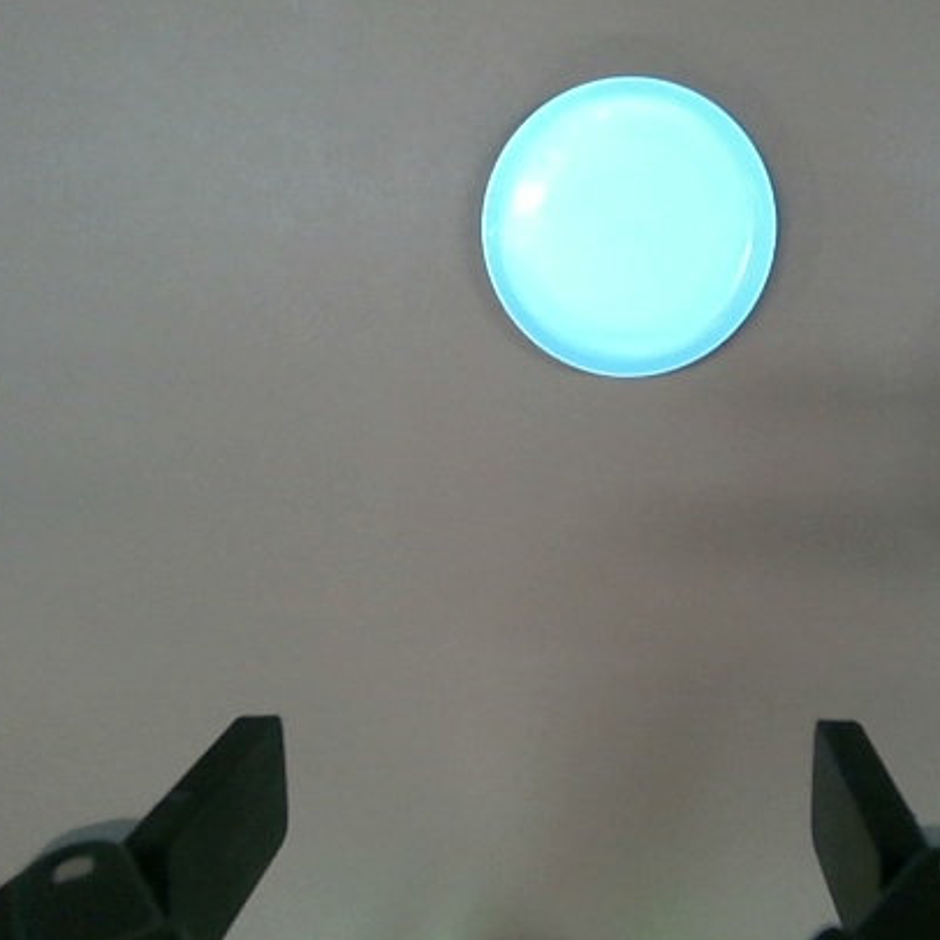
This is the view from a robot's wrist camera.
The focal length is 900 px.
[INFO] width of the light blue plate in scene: 0.185 metres
